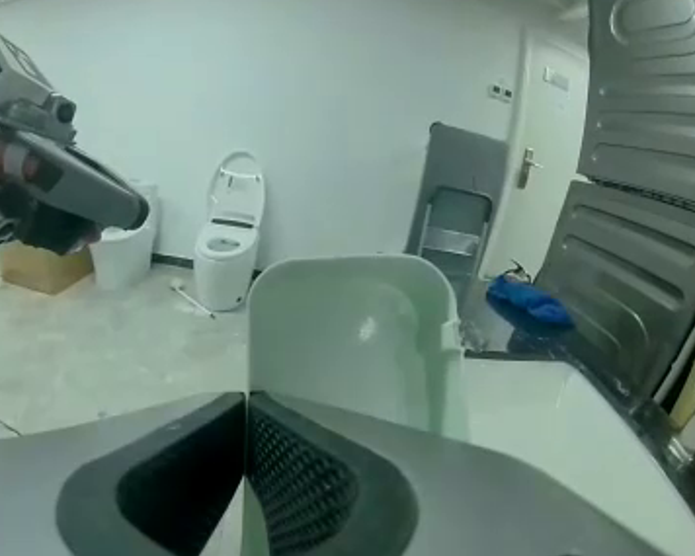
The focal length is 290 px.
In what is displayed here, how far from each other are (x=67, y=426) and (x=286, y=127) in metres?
2.147

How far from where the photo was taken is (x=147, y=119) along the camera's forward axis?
1635 millimetres

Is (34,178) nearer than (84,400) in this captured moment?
Yes

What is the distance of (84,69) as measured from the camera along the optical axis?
4.387ft

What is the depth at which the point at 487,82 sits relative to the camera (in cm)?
205.3

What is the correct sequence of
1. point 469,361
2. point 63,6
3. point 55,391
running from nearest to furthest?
point 469,361 < point 55,391 < point 63,6

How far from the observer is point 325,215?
2221 millimetres

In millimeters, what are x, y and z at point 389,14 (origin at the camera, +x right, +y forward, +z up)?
(435, 1725, 1855)

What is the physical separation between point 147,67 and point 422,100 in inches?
81.52

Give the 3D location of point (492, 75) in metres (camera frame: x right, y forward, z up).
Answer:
(1.238, 2.035, 1.515)

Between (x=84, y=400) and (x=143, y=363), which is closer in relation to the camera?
(x=84, y=400)

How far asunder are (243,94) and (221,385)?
188.3cm

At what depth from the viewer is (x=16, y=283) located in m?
1.220

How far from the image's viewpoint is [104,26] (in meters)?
1.251

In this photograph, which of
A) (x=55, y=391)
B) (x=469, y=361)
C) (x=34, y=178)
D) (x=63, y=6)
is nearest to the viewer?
(x=34, y=178)

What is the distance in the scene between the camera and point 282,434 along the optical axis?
0.240ft

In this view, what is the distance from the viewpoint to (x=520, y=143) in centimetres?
230.3

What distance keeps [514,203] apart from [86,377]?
127.67 inches

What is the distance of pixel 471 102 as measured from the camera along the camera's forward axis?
2091 mm

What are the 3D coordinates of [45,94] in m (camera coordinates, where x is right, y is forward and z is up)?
(-0.219, 0.120, 0.141)

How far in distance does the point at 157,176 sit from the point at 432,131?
6.718ft

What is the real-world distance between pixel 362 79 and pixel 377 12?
529 millimetres

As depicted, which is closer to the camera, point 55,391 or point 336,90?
point 55,391
